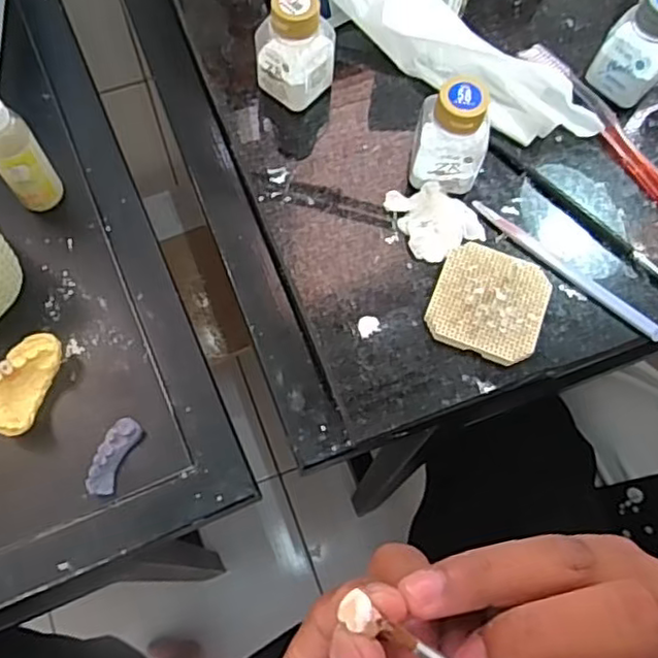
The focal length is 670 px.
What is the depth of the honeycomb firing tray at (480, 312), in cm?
40.4
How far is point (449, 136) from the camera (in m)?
0.388
